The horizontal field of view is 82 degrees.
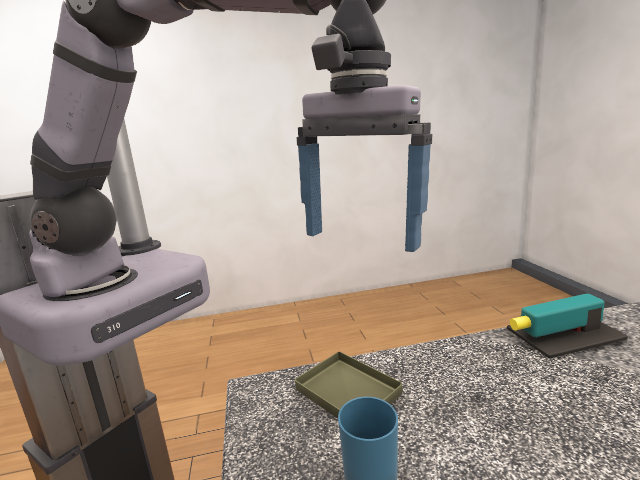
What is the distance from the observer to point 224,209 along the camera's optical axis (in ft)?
8.856

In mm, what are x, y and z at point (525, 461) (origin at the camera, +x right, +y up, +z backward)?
(322, -347, -576)

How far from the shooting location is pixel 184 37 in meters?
2.373

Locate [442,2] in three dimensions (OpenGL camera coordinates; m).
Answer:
(0.878, 1.703, -2.637)

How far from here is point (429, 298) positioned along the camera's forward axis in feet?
9.398

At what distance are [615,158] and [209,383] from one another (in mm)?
2879

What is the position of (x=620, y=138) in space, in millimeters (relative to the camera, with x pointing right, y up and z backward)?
(1907, 644, -2334)

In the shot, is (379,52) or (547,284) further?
(547,284)

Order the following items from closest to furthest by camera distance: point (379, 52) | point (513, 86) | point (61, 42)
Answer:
point (379, 52)
point (61, 42)
point (513, 86)

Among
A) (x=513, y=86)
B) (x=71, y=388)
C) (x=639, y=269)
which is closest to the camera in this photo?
(x=71, y=388)

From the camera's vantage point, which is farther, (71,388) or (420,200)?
(71,388)

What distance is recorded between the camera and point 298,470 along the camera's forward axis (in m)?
0.592

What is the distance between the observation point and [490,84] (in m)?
2.863

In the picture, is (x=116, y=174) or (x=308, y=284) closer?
(x=116, y=174)

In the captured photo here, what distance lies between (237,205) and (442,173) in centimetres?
164.4

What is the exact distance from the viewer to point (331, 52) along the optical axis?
1.057ft

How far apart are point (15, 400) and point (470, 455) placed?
248.3cm

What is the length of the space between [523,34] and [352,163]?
1.642 metres

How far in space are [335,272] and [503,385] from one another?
7.458 feet

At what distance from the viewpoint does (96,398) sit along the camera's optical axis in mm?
713

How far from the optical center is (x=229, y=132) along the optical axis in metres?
2.572

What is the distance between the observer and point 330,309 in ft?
9.235

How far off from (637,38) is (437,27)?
1190 millimetres
